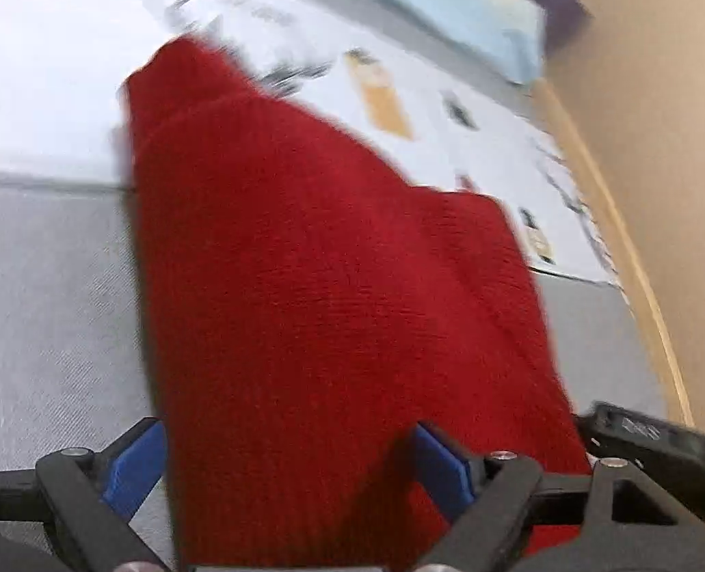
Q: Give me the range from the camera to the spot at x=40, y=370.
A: 178 mm
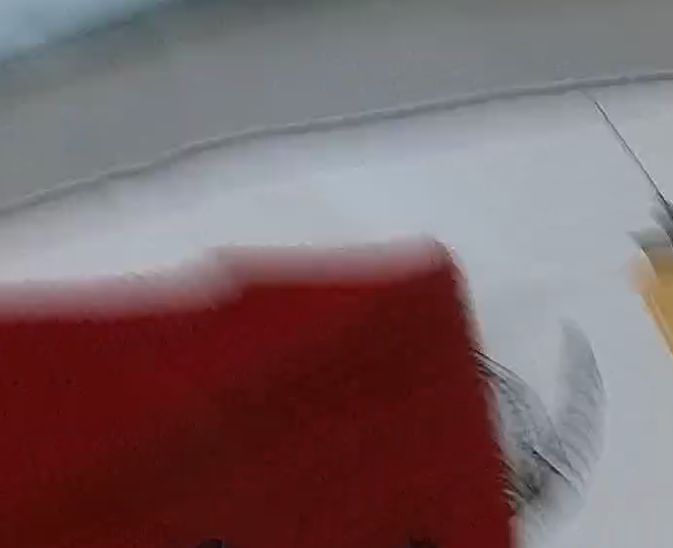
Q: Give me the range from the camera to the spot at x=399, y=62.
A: 307 mm
